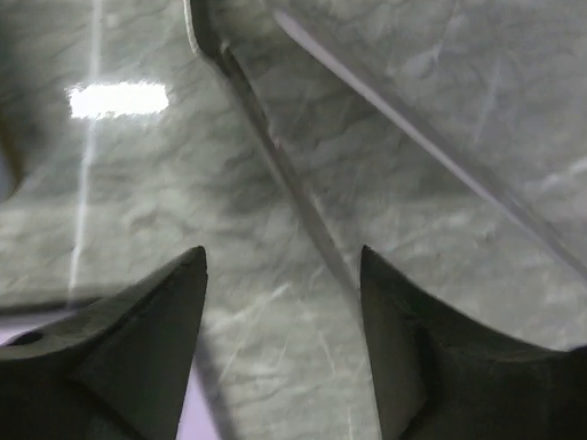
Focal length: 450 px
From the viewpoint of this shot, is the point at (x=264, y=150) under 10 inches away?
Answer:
yep
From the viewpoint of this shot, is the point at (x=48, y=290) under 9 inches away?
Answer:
yep
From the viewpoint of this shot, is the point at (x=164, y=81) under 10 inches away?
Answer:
yep
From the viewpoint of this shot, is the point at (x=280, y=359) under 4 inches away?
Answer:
nope
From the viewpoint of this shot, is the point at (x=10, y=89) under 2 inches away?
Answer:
nope
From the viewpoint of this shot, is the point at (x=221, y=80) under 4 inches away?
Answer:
nope
